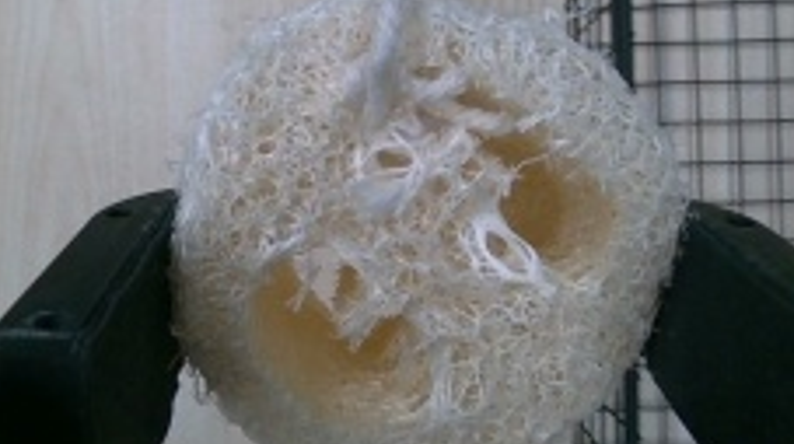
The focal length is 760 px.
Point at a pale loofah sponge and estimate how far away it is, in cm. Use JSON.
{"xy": [431, 204], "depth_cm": 7.1}
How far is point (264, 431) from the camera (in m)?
0.078
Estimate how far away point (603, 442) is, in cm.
25.0
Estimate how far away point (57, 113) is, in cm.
26.9
